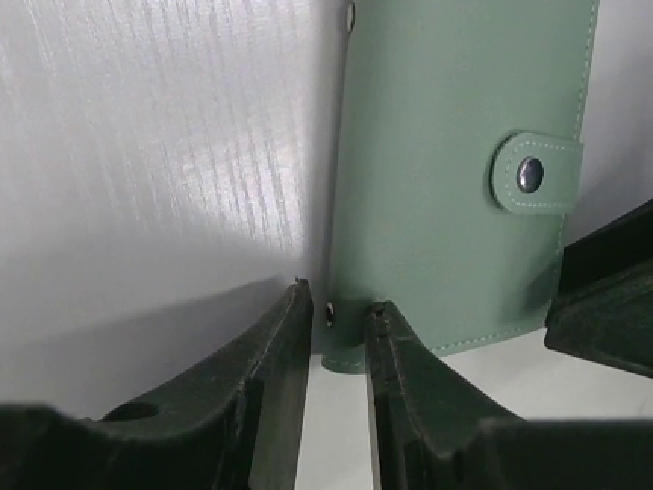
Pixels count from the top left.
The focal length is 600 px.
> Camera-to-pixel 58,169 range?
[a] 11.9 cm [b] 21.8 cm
a
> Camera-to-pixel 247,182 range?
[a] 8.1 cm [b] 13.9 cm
b
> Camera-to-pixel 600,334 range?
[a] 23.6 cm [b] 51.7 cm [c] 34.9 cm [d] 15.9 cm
d
